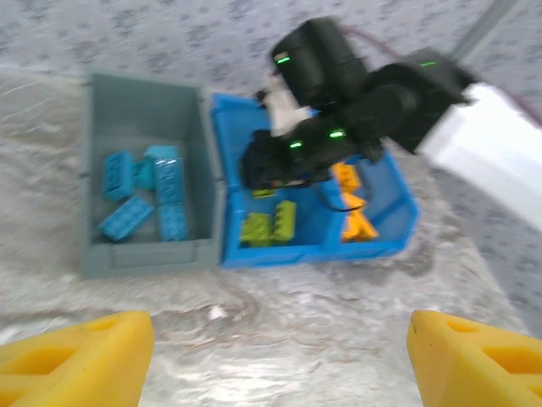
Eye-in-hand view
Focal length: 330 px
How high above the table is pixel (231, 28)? 123 millimetres
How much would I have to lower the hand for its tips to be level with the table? 333 millimetres
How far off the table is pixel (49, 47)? 34 millimetres
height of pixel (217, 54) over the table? 70 millimetres
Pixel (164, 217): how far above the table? 25 millimetres
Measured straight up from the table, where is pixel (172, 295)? 0 millimetres
